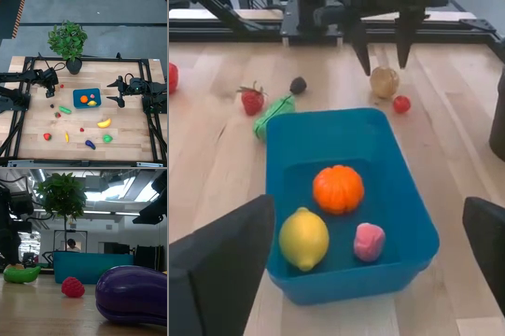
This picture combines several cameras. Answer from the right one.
Query: Homework: in the wrist camera image, how far above or below the gripper axis is the lemon @ column 302, row 237?
Result: 8.7 cm down
Query: Give the horizontal offset in the image from the fingertips to the lemon @ column 302, row 237.
Result: 4.1 cm left
Query: How deep is the lemon @ column 302, row 237 relative to the fingertips, in the gripper's pointing direction?
Result: 11.9 cm
